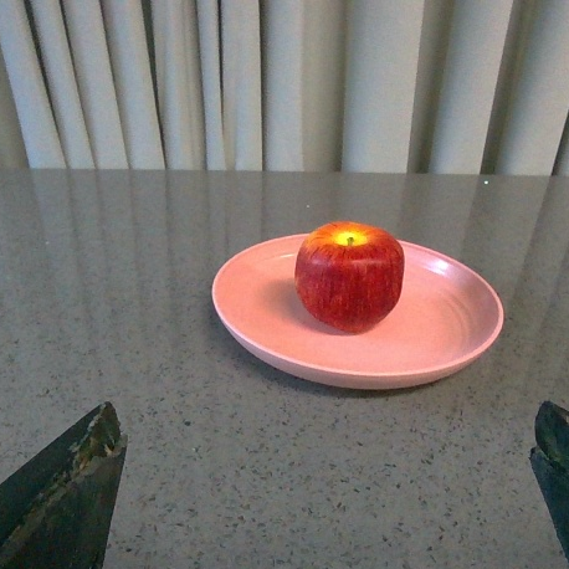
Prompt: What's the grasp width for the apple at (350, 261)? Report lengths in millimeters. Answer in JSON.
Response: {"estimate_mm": 69}

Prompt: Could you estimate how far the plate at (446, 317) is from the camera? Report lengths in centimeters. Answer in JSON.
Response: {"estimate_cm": 35.1}

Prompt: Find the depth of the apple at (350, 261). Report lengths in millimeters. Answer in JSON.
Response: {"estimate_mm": 299}

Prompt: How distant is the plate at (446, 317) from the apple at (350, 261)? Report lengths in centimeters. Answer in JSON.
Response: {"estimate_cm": 9.8}

